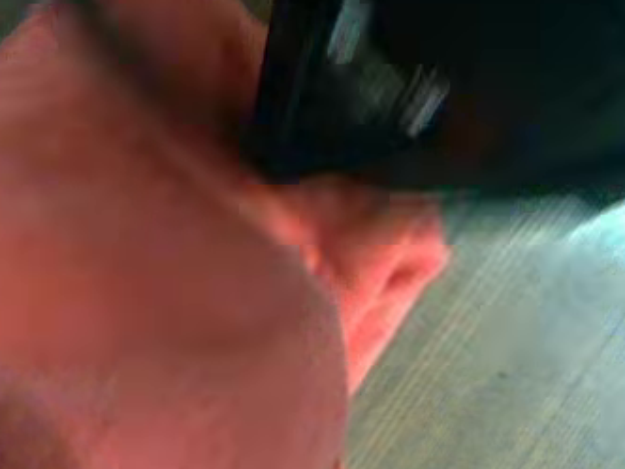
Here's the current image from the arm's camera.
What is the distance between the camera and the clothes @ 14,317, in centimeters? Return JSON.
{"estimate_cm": 12.7}

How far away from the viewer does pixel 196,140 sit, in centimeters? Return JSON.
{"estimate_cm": 18.7}

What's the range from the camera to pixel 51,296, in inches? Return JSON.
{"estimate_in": 5.3}

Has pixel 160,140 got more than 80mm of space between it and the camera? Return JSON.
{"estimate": true}

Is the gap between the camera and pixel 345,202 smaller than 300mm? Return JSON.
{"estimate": true}

